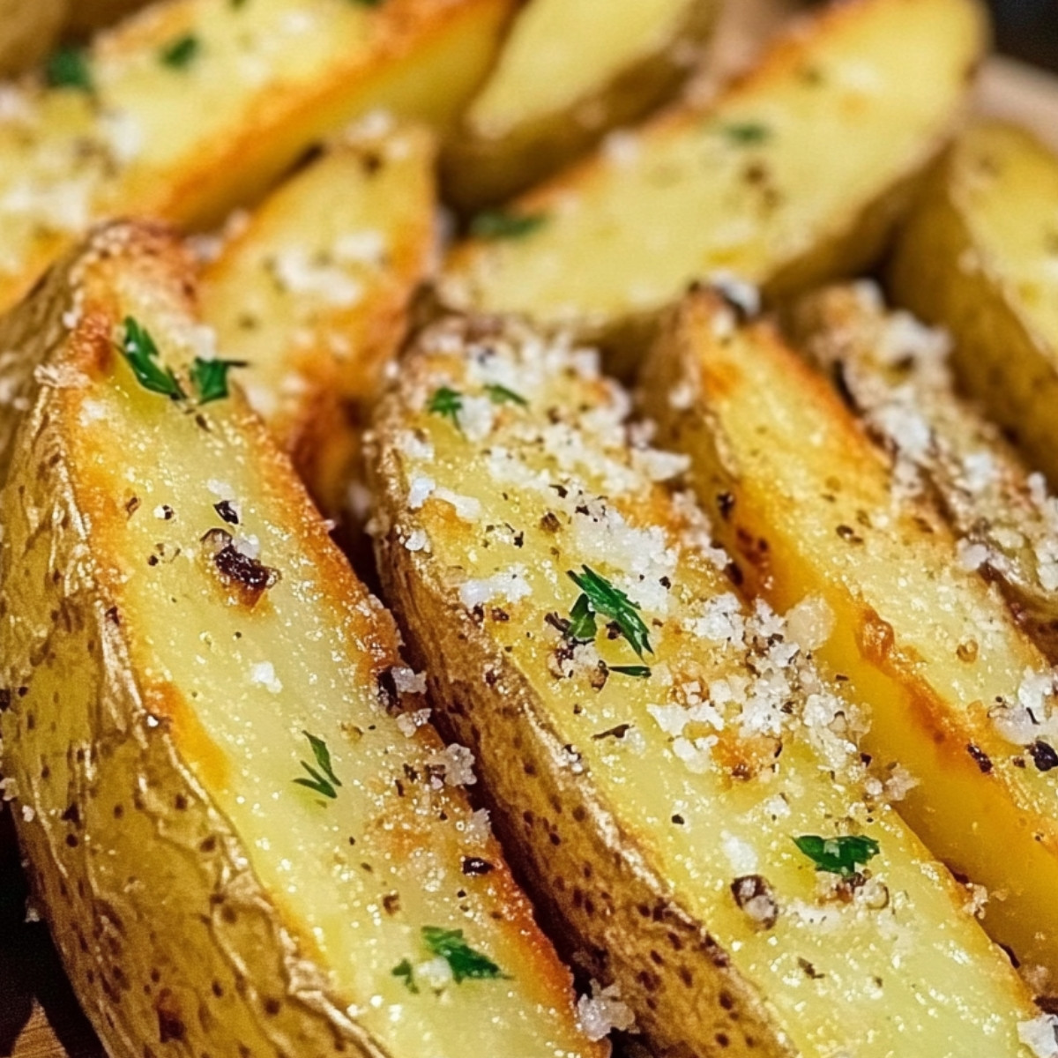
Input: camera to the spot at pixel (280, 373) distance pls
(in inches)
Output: 8.8 inches
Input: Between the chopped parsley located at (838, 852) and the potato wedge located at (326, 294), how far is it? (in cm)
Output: 9.4 centimetres
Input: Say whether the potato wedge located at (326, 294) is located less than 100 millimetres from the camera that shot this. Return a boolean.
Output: False
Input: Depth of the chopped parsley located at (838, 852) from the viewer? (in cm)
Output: 17.6 centimetres
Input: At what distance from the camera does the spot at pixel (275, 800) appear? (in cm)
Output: 17.3 centimetres
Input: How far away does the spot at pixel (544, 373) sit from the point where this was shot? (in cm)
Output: 21.6 centimetres
